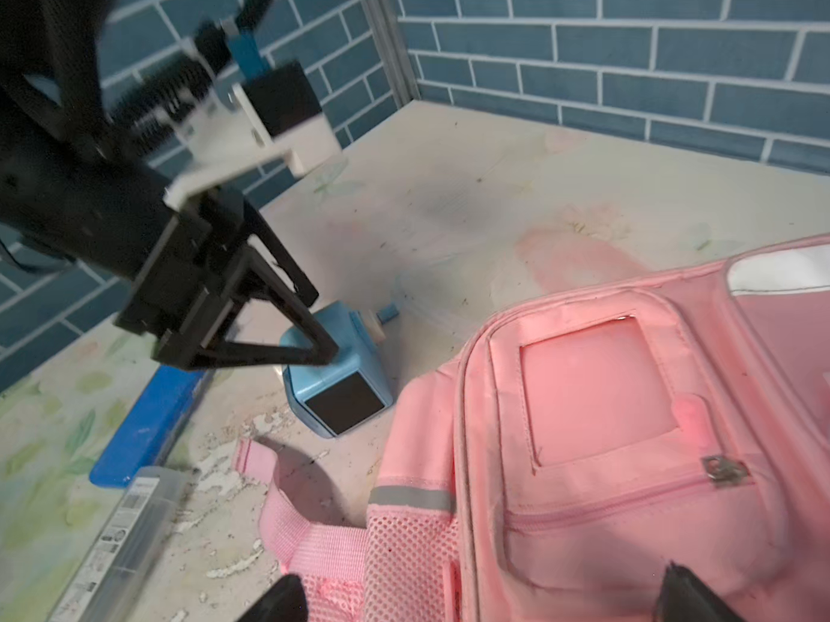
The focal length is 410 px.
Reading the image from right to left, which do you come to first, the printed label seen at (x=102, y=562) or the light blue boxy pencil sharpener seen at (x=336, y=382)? the light blue boxy pencil sharpener
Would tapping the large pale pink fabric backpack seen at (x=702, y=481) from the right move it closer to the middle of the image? yes
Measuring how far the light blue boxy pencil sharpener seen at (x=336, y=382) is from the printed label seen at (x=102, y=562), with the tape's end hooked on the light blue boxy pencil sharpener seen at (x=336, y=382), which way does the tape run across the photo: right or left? left
